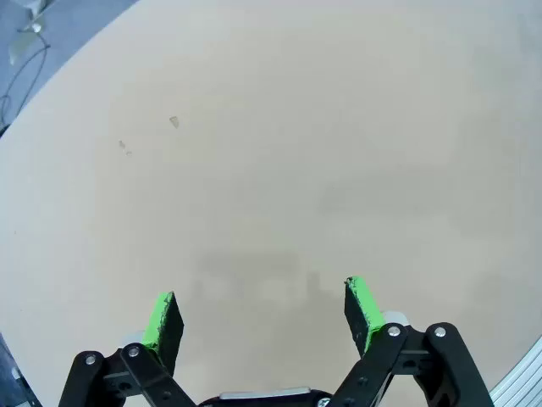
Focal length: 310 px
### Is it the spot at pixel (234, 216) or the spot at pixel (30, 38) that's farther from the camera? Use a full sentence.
In this photo, of the spot at pixel (234, 216) and the spot at pixel (30, 38), the more distant one is the spot at pixel (30, 38).

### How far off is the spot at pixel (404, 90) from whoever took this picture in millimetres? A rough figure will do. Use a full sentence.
Along the camera's viewing axis, the spot at pixel (404, 90) is 254 millimetres out.

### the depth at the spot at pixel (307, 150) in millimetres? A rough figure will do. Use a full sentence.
Along the camera's viewing axis, the spot at pixel (307, 150) is 258 millimetres out.

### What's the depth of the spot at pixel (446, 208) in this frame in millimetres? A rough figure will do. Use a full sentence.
From the lens, the spot at pixel (446, 208) is about 239 millimetres away.

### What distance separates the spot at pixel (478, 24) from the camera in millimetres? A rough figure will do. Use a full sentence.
Looking through the camera, the spot at pixel (478, 24) is about 251 millimetres away.

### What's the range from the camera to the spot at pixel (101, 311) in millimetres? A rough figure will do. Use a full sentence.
The z-distance from the camera to the spot at pixel (101, 311) is 264 millimetres.

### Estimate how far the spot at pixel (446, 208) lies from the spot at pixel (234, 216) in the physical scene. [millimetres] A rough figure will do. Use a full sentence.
From the spot at pixel (234, 216) to the spot at pixel (446, 208) it is 187 millimetres.

